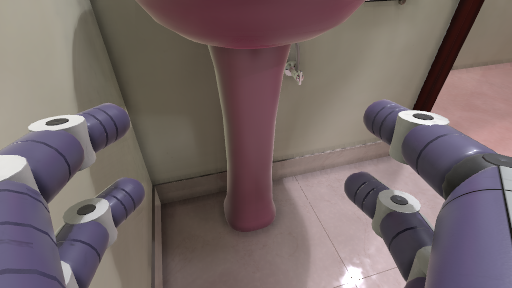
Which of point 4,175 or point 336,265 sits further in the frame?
point 336,265

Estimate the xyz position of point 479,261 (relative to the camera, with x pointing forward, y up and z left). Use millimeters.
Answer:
(62, -27, -51)

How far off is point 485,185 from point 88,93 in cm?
59.7

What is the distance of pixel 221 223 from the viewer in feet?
3.384

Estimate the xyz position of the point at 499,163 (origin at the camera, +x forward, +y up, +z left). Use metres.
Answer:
(0.101, -0.007, -0.092)

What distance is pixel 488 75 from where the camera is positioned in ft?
6.934

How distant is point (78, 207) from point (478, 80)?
8.691 ft

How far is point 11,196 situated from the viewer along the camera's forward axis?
8.5 cm

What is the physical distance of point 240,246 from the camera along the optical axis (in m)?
0.958

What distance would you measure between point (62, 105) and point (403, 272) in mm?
466

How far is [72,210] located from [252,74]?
0.509 m

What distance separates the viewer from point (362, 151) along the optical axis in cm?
126.5

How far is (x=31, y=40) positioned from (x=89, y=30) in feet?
0.940

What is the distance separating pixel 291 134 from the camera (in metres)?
1.083

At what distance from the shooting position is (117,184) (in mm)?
197

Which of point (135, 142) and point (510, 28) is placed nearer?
point (135, 142)

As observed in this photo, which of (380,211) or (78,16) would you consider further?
(78,16)

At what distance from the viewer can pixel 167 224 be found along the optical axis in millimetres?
1025

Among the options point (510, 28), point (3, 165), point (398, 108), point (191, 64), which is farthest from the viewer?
point (510, 28)

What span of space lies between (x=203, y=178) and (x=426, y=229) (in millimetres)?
979

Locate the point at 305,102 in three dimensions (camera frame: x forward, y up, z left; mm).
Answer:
(1004, 155, -185)

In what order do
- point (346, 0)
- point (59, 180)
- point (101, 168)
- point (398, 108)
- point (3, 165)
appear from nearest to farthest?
point (3, 165), point (59, 180), point (398, 108), point (346, 0), point (101, 168)

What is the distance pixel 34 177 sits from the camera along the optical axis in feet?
0.355
